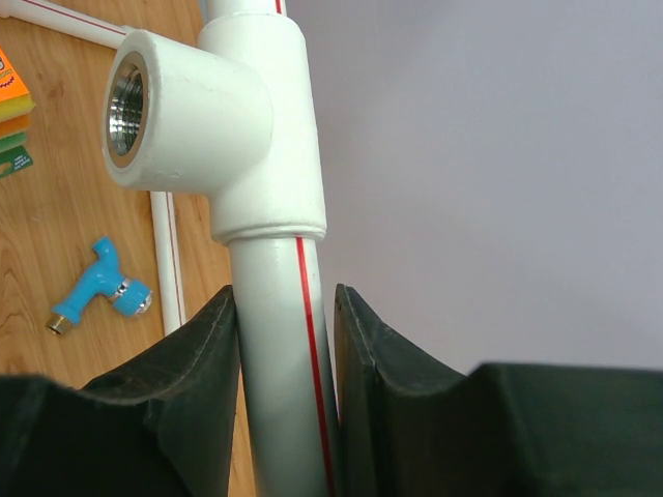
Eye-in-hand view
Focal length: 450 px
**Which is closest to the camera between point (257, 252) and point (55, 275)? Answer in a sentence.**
Point (257, 252) is nearer the lens.

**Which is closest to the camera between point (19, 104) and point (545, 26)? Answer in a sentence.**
Point (19, 104) is nearer the lens.

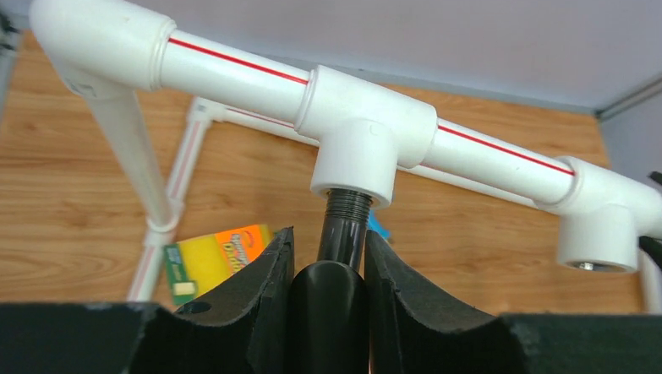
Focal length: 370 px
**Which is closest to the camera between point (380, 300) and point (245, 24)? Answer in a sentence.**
Point (380, 300) is nearer the lens.

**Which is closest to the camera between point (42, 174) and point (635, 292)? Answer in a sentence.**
Point (42, 174) is nearer the lens.

